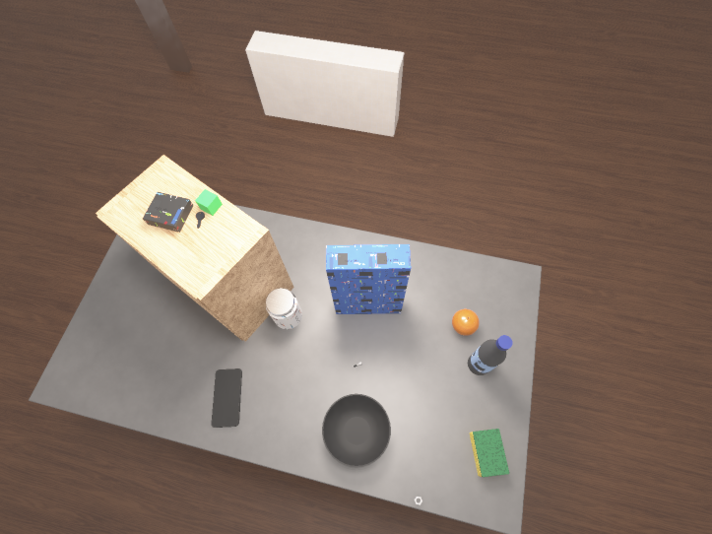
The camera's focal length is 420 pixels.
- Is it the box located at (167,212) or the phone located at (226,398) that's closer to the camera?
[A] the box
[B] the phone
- A
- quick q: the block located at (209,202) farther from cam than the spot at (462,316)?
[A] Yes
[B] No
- B
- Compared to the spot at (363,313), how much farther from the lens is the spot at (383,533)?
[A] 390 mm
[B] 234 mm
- A
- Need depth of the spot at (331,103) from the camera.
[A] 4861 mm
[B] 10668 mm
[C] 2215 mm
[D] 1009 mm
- C
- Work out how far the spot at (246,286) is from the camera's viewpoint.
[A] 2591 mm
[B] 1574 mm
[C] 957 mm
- C
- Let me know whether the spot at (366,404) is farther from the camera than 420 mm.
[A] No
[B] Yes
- B
